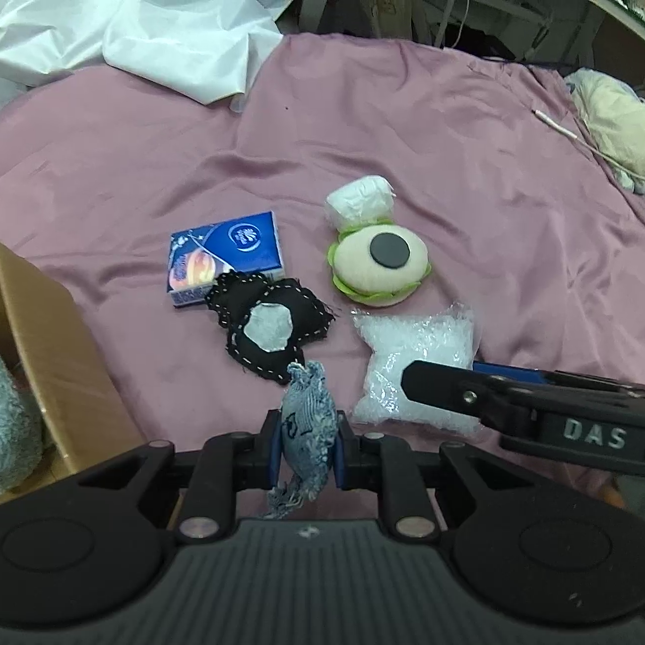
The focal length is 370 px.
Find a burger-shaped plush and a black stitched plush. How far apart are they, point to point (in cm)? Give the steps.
Burger-shaped plush: pixel (381, 262), depth ≈ 20.6 cm
Black stitched plush: pixel (267, 323), depth ≈ 20.1 cm
Offset across the image ≈ 7.3 cm
Depth offset = 20.6 − 20.1 = 0.5 cm
Distance = √(offset across the image² + depth offset²) = √(7.3² + 0.5²) = 7.3 cm
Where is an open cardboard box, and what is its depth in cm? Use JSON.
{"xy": [33, 317], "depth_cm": 13.5}
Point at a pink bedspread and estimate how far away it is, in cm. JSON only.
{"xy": [484, 173], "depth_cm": 28.6}
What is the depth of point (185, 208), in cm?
25.6
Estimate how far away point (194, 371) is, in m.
0.209
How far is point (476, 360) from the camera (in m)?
0.202
